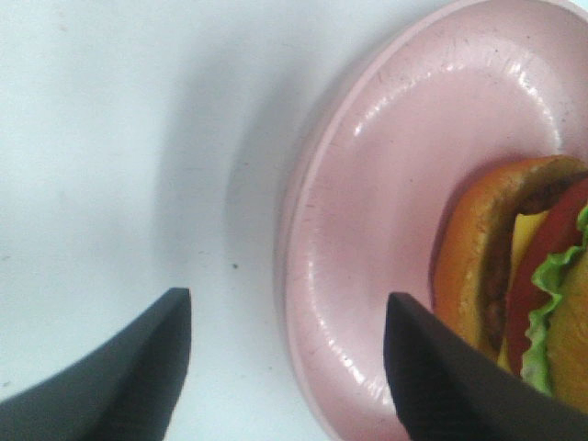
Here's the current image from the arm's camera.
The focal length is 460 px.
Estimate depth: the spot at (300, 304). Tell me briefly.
Looks like 18.6 cm.
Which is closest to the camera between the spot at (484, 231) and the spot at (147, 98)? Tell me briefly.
That's the spot at (147, 98).
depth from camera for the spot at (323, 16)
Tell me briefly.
Roughly 17.0 cm.
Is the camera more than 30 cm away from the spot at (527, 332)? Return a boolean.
false
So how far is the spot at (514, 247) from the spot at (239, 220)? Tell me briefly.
Roughly 10.2 cm in a straight line.
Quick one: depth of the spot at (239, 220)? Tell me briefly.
It's about 17.3 cm away.
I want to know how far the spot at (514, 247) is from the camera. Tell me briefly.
17.0 cm.
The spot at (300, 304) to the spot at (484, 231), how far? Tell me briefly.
Close to 7.8 cm.
